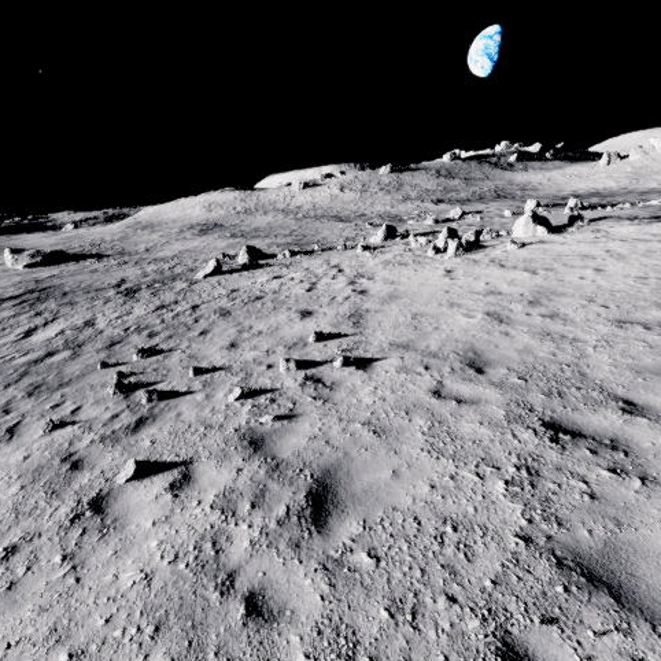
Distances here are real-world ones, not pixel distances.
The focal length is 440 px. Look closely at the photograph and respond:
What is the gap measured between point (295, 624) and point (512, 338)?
22.2 ft

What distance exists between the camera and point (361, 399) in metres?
7.20

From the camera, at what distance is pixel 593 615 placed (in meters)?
3.48

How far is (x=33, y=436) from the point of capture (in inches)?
296

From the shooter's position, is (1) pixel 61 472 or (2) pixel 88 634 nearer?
(2) pixel 88 634

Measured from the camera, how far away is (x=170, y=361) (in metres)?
10.8

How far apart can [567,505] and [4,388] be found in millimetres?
12100

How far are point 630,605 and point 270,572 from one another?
9.20 ft

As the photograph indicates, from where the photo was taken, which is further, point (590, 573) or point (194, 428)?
point (194, 428)

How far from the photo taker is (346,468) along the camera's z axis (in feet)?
18.0

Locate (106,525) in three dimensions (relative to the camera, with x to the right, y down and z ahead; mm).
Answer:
(-2615, 2265, 4952)

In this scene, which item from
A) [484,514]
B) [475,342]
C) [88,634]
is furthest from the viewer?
[475,342]

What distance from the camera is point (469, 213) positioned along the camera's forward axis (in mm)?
49512

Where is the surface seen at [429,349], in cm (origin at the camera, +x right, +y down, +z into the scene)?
(191, 35, 888)

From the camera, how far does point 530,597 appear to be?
365 cm

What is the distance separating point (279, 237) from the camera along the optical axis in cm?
4844

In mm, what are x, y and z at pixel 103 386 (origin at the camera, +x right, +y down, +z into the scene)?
(-5212, 1263, 9638)

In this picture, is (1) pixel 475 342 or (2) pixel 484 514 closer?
(2) pixel 484 514

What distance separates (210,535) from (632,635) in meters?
3.59

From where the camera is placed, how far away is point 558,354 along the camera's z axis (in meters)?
7.81

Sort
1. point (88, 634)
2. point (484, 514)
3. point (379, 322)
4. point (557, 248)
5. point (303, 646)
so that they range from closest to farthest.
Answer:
1. point (303, 646)
2. point (88, 634)
3. point (484, 514)
4. point (379, 322)
5. point (557, 248)

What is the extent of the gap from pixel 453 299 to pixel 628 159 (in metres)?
87.4

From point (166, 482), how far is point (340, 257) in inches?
909
